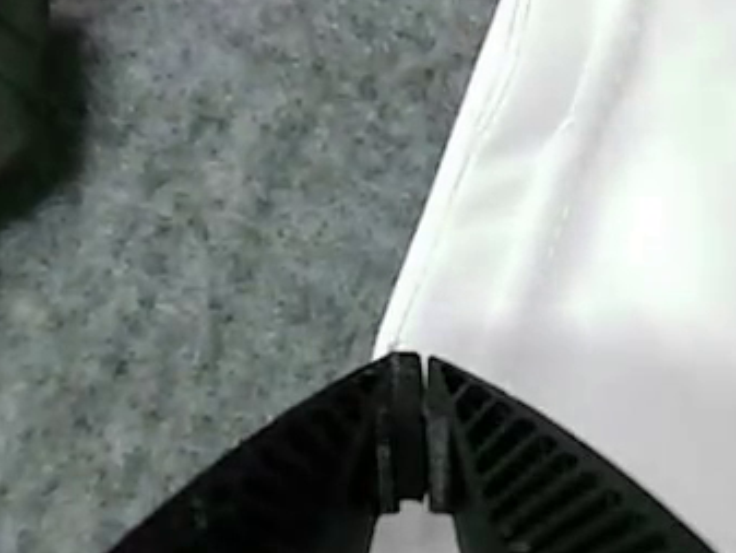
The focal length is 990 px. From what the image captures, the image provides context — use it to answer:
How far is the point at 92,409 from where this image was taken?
0.486ft

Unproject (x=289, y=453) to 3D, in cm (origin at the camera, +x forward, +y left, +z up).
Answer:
(11.0, 0.8, -1.9)

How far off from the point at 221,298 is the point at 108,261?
0.056ft

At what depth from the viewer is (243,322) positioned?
0.484 feet

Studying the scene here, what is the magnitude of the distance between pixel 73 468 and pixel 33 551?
0.012 metres

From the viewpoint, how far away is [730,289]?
0.139 m

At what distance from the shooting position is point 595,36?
140 millimetres

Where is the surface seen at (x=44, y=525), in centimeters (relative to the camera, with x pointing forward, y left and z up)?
(14.8, 4.5, -3.5)

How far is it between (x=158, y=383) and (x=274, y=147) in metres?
0.038

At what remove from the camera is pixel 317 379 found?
14.7 cm

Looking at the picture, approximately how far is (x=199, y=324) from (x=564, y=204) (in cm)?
5.6

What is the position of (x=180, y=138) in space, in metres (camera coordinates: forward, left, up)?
(0.149, 0.028, 0.020)

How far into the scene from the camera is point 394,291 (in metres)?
0.147

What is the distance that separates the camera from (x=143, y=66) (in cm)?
14.9

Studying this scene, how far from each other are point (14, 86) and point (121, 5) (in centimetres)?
2.5

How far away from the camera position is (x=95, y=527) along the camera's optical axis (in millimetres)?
148

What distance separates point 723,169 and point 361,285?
0.182 feet

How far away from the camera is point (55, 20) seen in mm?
150
